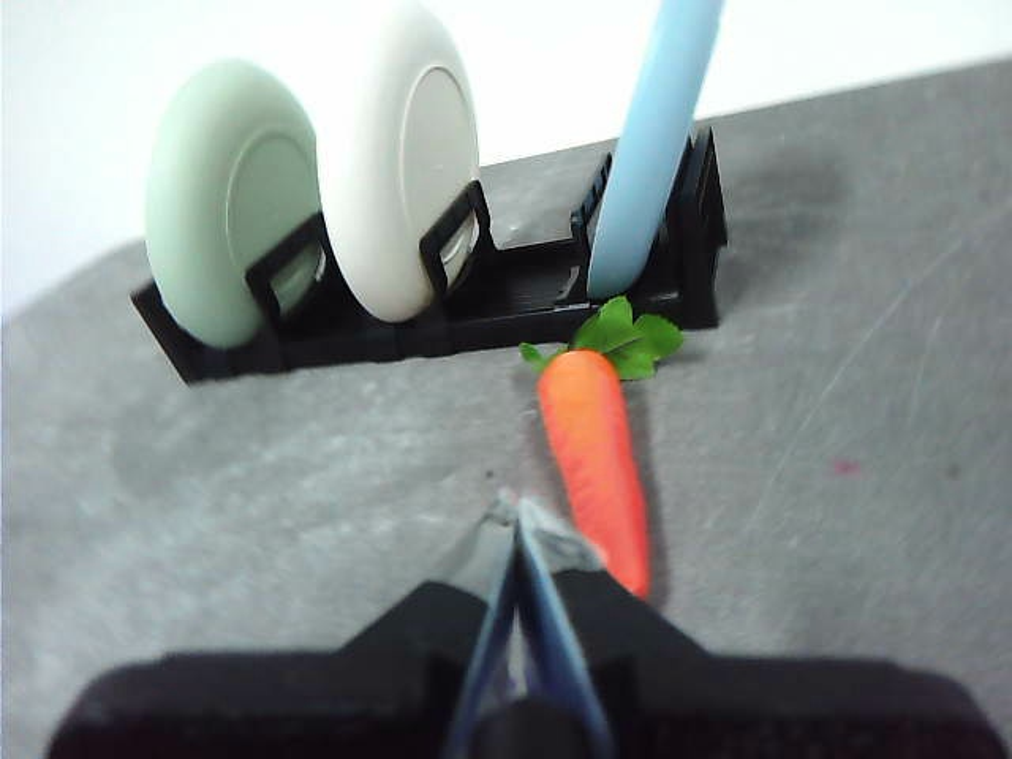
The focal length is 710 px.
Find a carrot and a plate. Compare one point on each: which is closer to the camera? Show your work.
Carrot: at (612, 348), depth ≈ 37.2 cm
Plate: at (233, 158), depth ≈ 43.7 cm
Comparison: 37.2 < 43.7
Answer: carrot
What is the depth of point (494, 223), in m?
0.644
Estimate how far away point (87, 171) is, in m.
0.939
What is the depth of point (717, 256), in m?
0.466
